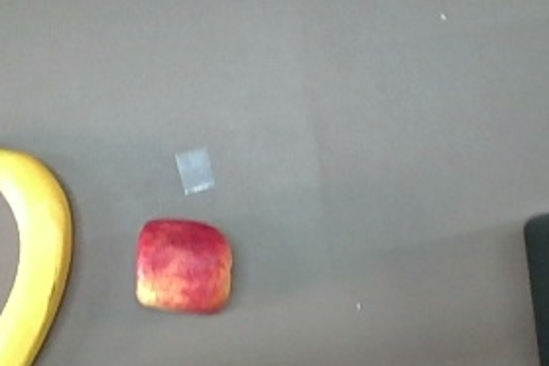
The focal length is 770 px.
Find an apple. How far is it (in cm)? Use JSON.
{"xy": [182, 254], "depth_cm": 52.2}
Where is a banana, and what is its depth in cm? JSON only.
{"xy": [34, 195], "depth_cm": 54.8}
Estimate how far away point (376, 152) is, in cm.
57.4
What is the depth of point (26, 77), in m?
0.57
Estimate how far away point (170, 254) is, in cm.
52.2
